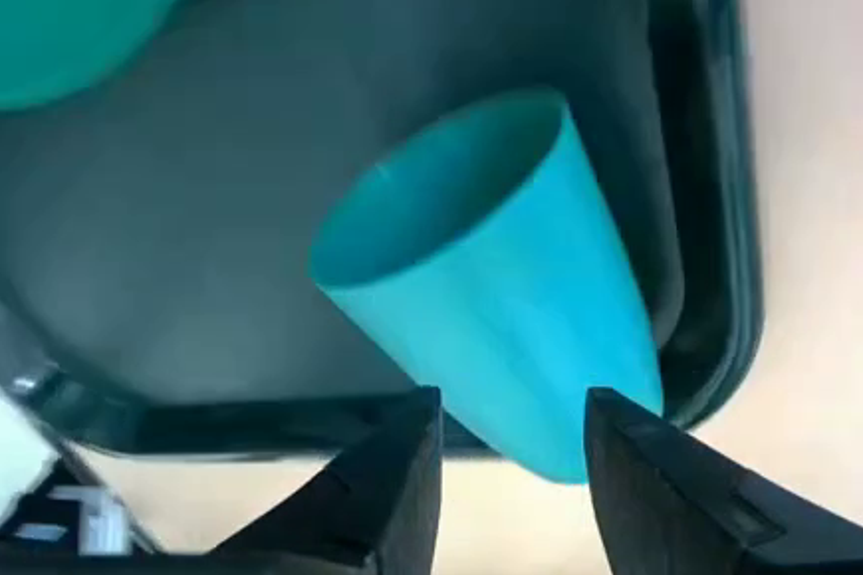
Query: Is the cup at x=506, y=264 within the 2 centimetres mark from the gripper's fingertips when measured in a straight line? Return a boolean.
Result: False
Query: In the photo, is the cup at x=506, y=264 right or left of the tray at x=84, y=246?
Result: Right
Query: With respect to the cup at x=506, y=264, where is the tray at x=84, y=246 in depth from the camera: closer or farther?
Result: Farther
